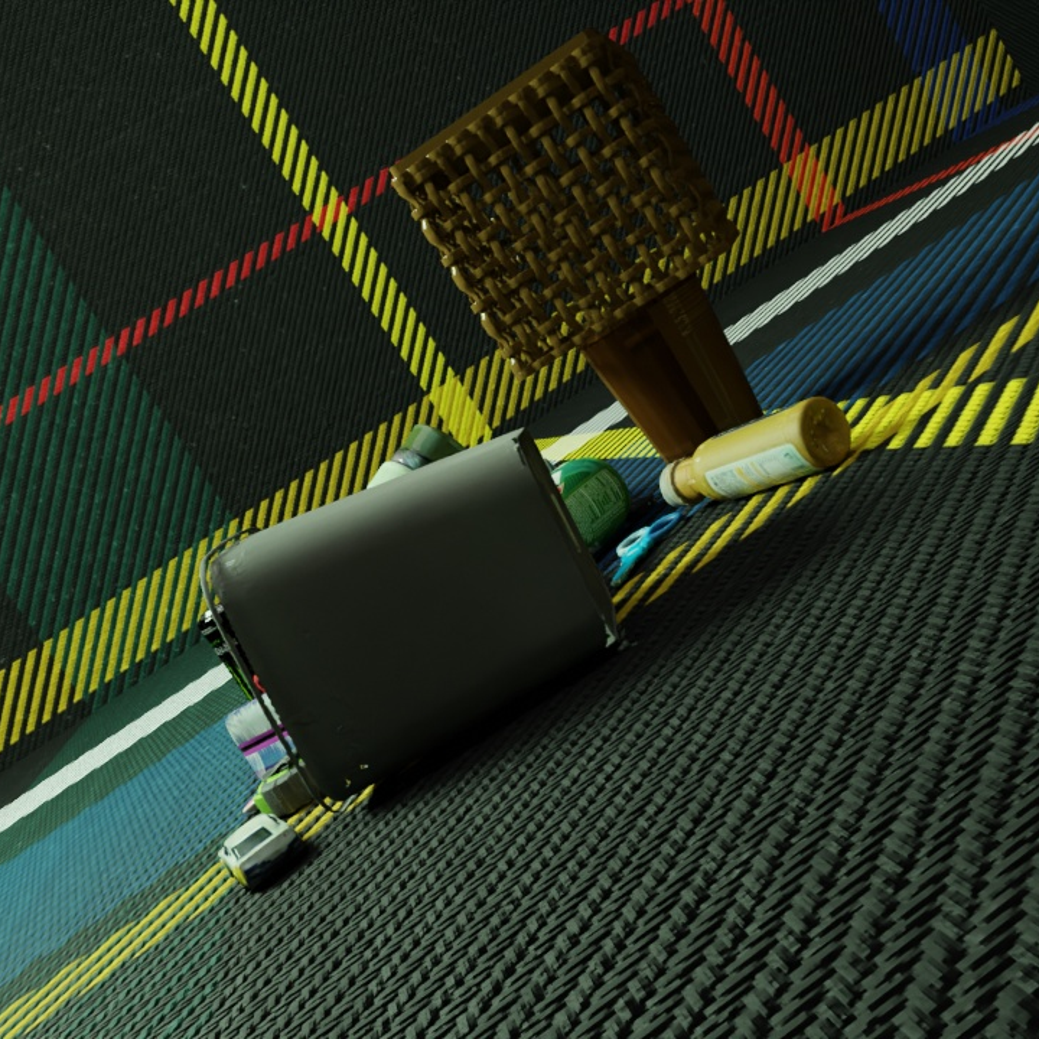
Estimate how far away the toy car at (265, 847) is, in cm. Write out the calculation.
Edge pixels: (231, 876), (289, 823)
Real size ≈ 5.2 cm
Size in pixels = √((289 − 231)² + (876 − 823)²) = 79 px
Focal length ≈ 1320 px
Distance = focal length × real size ÷ size in pixels = 1320 × 5.2 ÷ 79 = 86.9 cm
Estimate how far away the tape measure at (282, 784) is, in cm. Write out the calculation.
Edge pixels: (246, 810), (308, 778)
Real size ≈ 5.3 cm
Size in pixels = √((308 − 246)² + (810 − 778)²) = 70 px
Distance = focal length × real size ÷ size in pixels = 1320 × 5.3 ÷ 70 = 99.9 cm
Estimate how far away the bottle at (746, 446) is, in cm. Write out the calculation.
Edge pixels: (660, 488), (848, 424)
Real size ≈ 15.7 cm
Size in pixels = √((848 − 660)² + (488 − 424)²) = 199 px
Distance = focal length × real size ÷ size in pixels = 1320 × 15.7 ÷ 199 = 104.1 cm
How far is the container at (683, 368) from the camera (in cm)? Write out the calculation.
Edge pixels: (638, 310), (709, 438)
Real size ≈ 13.8 cm
Size in pixels = √((709 − 638)² + (438 − 310)²) = 146 px
Distance = focal length × real size ÷ size in pixels = 1320 × 13.8 ÷ 146 = 124.8 cm
